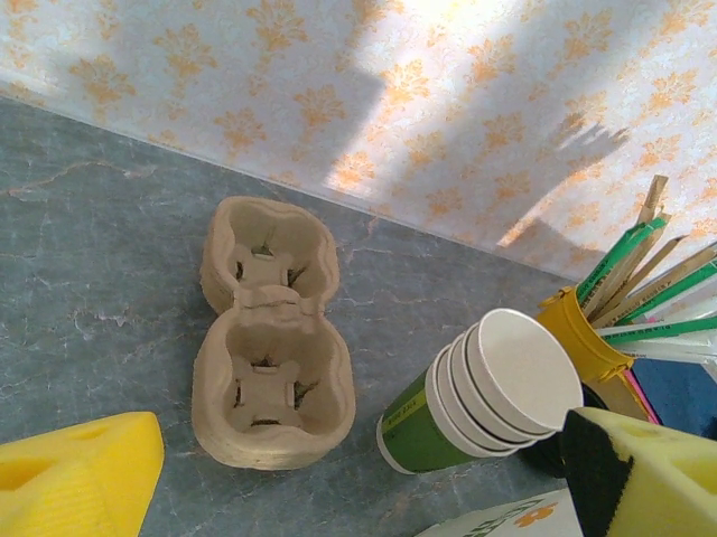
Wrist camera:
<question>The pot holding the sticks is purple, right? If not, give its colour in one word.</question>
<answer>Yellow</answer>
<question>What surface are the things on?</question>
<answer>A grey, marbled countertop</answer>
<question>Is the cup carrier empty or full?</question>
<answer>Empty</answer>
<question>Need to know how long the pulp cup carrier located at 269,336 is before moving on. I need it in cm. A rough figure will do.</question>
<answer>Approximately 22 centimeters.</answer>
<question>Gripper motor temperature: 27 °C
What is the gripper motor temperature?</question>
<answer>27 °C</answer>
